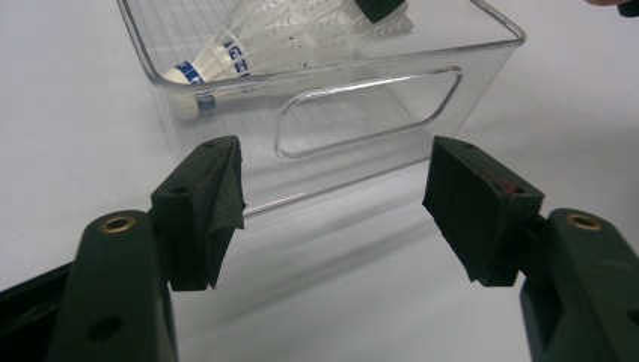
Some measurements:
[request] Order the point at [585, 165] and the point at [50, 59] by distance to the camera: which is closest?
[reply] point at [50, 59]
[request] Find the distance between the cut-out handle at [368, 113] and the camera. Use centimetres. Digits only.
[reply] 21.1
[request] How far is the point at [32, 62] from where the picture was taken in centimetres? Digits only.
[reply] 18.8
[request] Say the depth of the point at [24, 76]. Use centimetres. Digits only.
[reply] 18.1
[request] Taking 6 centimetres as the threshold, is the point at [199, 239] beyond it from the camera? (yes/no)
[reply] yes
